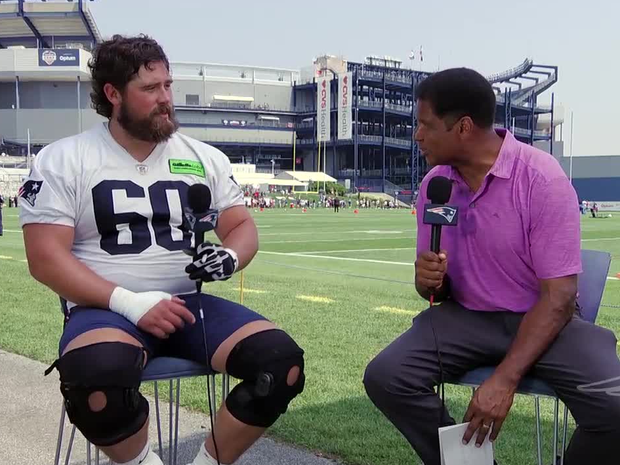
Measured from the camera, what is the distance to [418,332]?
3025mm

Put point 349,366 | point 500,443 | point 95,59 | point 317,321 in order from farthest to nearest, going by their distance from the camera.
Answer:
1. point 317,321
2. point 349,366
3. point 500,443
4. point 95,59

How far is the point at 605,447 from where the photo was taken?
8.57 ft

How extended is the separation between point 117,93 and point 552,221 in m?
1.83

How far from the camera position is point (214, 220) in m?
2.78

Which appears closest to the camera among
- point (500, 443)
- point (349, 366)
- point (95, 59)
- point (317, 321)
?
point (95, 59)

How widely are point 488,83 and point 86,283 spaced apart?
1717 millimetres

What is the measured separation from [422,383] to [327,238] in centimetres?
1984

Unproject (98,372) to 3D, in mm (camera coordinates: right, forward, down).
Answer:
(-706, 2599, 466)

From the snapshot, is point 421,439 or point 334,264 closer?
point 421,439

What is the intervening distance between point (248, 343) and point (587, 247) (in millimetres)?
18684

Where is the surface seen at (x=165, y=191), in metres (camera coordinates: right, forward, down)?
(-0.60, 3.19, -0.17)

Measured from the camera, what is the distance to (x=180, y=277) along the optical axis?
3210 millimetres

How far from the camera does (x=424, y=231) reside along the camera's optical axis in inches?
125

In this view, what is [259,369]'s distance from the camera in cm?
281

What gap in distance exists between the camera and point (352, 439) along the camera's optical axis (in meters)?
3.93

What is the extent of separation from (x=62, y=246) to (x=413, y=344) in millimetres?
1398

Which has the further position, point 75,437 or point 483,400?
point 75,437

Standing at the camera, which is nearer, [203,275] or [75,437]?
[203,275]

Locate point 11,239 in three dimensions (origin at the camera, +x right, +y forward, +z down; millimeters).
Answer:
(-7792, 20479, 172)

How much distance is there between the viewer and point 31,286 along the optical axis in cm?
996

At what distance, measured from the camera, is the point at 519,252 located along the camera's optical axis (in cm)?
290

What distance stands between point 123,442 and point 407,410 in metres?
1.03
